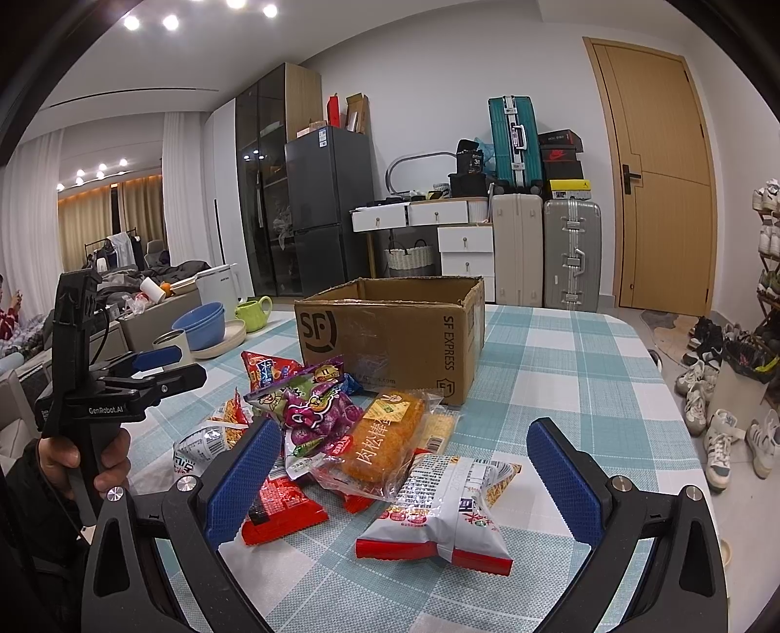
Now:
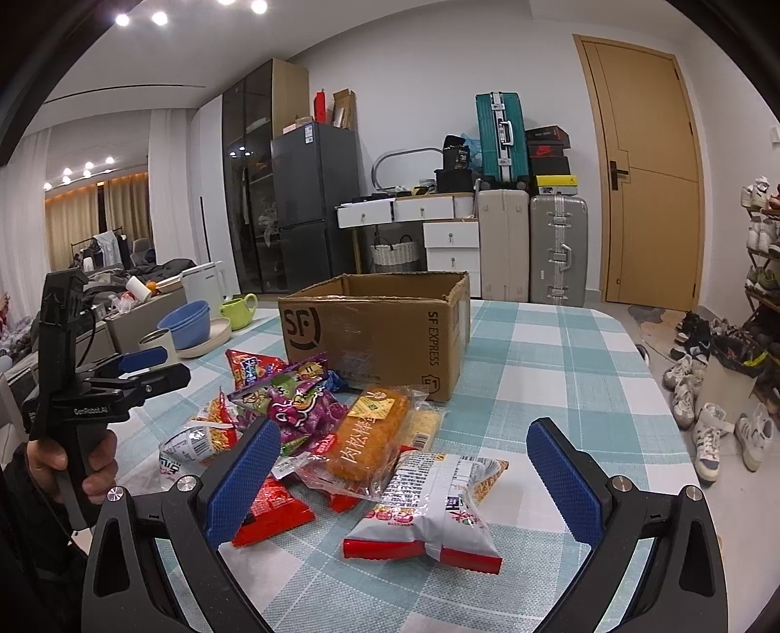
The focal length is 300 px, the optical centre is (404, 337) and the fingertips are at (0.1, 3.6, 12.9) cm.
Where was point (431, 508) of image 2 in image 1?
[444, 509]
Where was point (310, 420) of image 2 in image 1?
[326, 422]
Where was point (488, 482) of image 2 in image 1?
[500, 485]
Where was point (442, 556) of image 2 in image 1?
[454, 557]
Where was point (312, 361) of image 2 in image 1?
[328, 363]
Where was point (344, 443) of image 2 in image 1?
[360, 445]
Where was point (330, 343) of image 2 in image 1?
[346, 346]
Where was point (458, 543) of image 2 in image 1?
[470, 545]
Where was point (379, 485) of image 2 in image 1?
[393, 486]
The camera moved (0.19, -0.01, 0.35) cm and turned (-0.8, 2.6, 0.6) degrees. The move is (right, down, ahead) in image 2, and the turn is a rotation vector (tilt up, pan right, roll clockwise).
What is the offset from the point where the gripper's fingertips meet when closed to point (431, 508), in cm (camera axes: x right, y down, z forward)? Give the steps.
Same point in image 1: (444, 509)
Lens distortion: too large to triangulate
Depth by eye ≈ 14.8 cm
Right of the camera ≈ 1.5 cm
Down from the camera ≈ 9.6 cm
Offset = (right, down, depth) − fingertips = (1.5, 9.6, 14.8) − (0.1, 3.6, 12.9) = (1.4, 6.0, 1.9) cm
Between the fingers? no
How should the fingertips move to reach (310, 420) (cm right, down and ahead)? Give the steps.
Same point in image 1: (326, 422)
Lens distortion: small
With the camera's turn undone = (326, 422) rotated by (0.8, -2.6, -0.6) degrees = (313, 419)
Parallax in x = 313 − 310 = 3 px, too small to triangulate
Depth by eye ≈ 21.8 cm
Right of the camera ≈ -7.2 cm
Down from the camera ≈ 6.4 cm
Offset = (right, down, depth) − fingertips = (-7.2, 6.4, 21.8) − (0.1, 3.6, 12.9) = (-7.3, 2.8, 8.9) cm
Between the fingers? no
